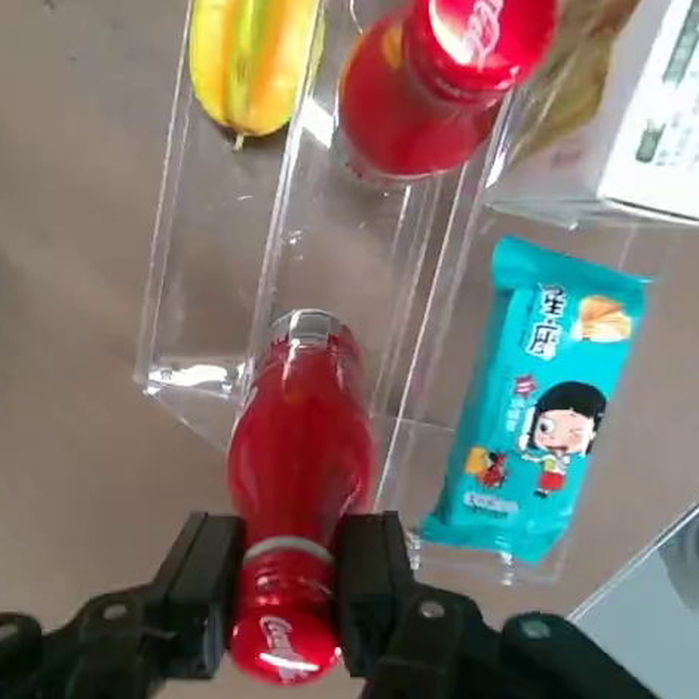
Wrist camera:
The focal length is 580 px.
(1) If you rotated this photo by 180 degrees, would the blue snack packet at (566, 315) be the higher of the two, compared with the yellow fruit at (248, 43)?
Solution: yes
(2) If this photo were turned upside down, which would then appear higher in it: the blue snack packet at (566, 315) or the yellow fruit at (248, 43)?
Solution: the blue snack packet
(3) If the yellow fruit at (248, 43) were moved halfway toward the blue snack packet at (566, 315), would it then be right of the blue snack packet at (566, 315) in the camera's view?
Solution: no
(4) If the blue snack packet at (566, 315) were shoved sideways into the yellow fruit at (248, 43), which side of the blue snack packet at (566, 315) would take the hit, right or left, as the camera sees it?
Solution: left
